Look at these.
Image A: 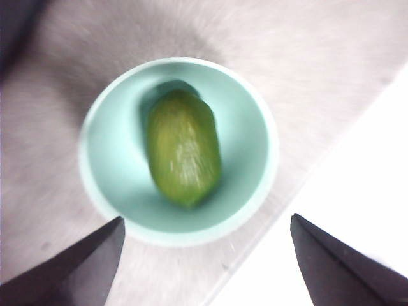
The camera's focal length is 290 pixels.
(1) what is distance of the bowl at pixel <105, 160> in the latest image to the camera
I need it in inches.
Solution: approximately 7.7 in
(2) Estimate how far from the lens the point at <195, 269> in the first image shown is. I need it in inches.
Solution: approximately 10.7 in
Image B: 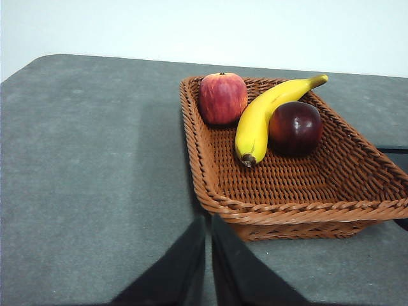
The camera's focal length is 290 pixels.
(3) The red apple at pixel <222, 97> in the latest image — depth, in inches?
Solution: approximately 14.8 in
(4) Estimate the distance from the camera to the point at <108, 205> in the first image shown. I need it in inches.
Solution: approximately 7.3 in
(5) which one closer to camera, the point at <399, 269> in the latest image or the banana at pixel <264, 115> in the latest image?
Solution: the point at <399, 269> in the latest image
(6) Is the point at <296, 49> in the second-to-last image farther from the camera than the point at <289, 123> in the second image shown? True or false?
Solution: false
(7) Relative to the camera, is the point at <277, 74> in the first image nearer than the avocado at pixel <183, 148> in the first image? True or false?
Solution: false
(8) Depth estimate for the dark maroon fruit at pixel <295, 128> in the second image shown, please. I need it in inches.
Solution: approximately 13.2 in
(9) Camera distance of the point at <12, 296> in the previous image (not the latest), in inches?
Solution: approximately 2.7 in
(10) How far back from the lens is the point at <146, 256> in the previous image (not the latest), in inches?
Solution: approximately 10.3 in
